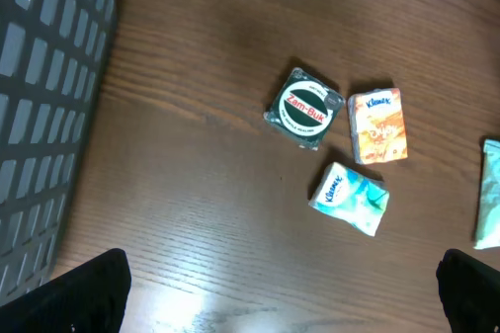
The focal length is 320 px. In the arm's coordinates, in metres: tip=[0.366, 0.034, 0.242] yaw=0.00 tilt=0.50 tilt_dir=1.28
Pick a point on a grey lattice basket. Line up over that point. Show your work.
Grey lattice basket: pixel (22, 106)
Spot straight below the gripper: (243, 191)
Gap right in the image ≈ -0.132 m
Gap up in the image ≈ 0.062 m
Image right, in the arm's axes = (cos(yaw), sin(yaw)) = (cos(0.00), sin(0.00)) = (1.000, 0.000)
Image up, in the arm's axes = (-sin(yaw), cos(yaw)) = (0.000, 1.000)
Move = gap right × image right + gap up × image up = -0.132 × (1.000, 0.000) + 0.062 × (0.000, 1.000) = (-0.132, 0.062) m
Target = tip + move = (0.366, 0.034) + (-0.132, 0.062) = (0.234, 0.096) m
Distance to move = √((-0.132)² + 0.062²) = 0.146 m
Lined up already (within 0.02 m)? 0.146 ≥ 0.02, so no
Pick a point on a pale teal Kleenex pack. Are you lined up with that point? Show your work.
Pale teal Kleenex pack: pixel (351, 199)
Spot straight below the gripper: (243, 191)
Gap right in the image ≈ 0.106 m
Gap up in the image ≈ -0.005 m
Image right, in the arm's axes = (cos(yaw), sin(yaw)) = (cos(0.00), sin(0.00)) = (1.000, 0.000)
Image up, in the arm's axes = (-sin(yaw), cos(yaw)) = (0.000, 1.000)
Move = gap right × image right + gap up × image up = 0.106 × (1.000, 0.000) + (-0.005) × (0.000, 1.000) = (0.106, -0.005) m
Target = tip + move = (0.366, 0.034) + (0.106, -0.005) = (0.472, 0.029) m
Distance to move = √(0.106² + (-0.005)²) = 0.106 m
Lined up (within 0.02 m)? 0.106 ≥ 0.02, so no
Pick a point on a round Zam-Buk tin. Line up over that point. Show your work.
Round Zam-Buk tin: pixel (302, 108)
Spot straight below the gripper: (243, 191)
Gap right in the image ≈ 0.057 m
Gap up in the image ≈ 0.086 m
Image right, in the arm's axes = (cos(yaw), sin(yaw)) = (cos(0.00), sin(0.00)) = (1.000, 0.000)
Image up, in the arm's axes = (-sin(yaw), cos(yaw)) = (0.000, 1.000)
Move = gap right × image right + gap up × image up = 0.057 × (1.000, 0.000) + 0.086 × (0.000, 1.000) = (0.057, 0.086) m
Target = tip + move = (0.366, 0.034) + (0.057, 0.086) = (0.423, 0.120) m
Distance to move = √(0.057² + 0.086²) = 0.103 m
Lined up already (within 0.02 m)? 0.103 ≥ 0.02, so no
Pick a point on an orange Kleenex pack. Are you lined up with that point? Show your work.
Orange Kleenex pack: pixel (377, 125)
Spot straight below the gripper: (243, 191)
Gap right in the image ≈ 0.135 m
Gap up in the image ≈ 0.069 m
Image right, in the arm's axes = (cos(yaw), sin(yaw)) = (cos(0.00), sin(0.00)) = (1.000, 0.000)
Image up, in the arm's axes = (-sin(yaw), cos(yaw)) = (0.000, 1.000)
Move = gap right × image right + gap up × image up = 0.135 × (1.000, 0.000) + 0.069 × (0.000, 1.000) = (0.135, 0.069) m
Target = tip + move = (0.366, 0.034) + (0.135, 0.069) = (0.501, 0.103) m
Distance to move = √(0.135² + 0.069²) = 0.152 m
Lined up (within 0.02 m)? 0.152 ≥ 0.02, so no
